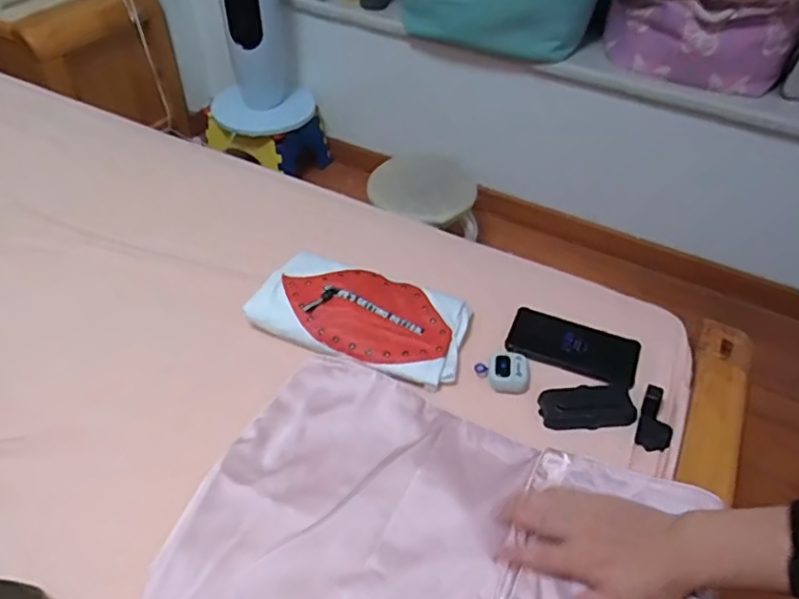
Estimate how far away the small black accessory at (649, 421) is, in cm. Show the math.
Opposite edges: (662, 388), (649, 452)
Actual span parallel to the image plane ≈ 7.6 cm
Apparent span = √((662 − 649)² + (452 − 388)²) = 65 px
Focal length ≈ 590 px
Depth = focal length × actual span / apparent span = 590 × 7.6 / 65 = 69.0 cm
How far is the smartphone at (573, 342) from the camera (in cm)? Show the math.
Opposite edges: (510, 328), (637, 367)
Actual span parallel to the image plane ≈ 17.6 cm
Apparent span = √((637 − 510)² + (367 − 328)²) = 133 px
Depth = focal length × actual span / apparent span = 590 × 17.6 / 133 = 78.1 cm
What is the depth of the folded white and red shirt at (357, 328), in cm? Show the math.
Opposite edges: (243, 304), (458, 371)
Actual span parallel to the image plane ≈ 30.1 cm
Apparent span = √((458 − 243)² + (371 − 304)²) = 225 px
Depth = focal length × actual span / apparent span = 590 × 30.1 / 225 = 78.9 cm
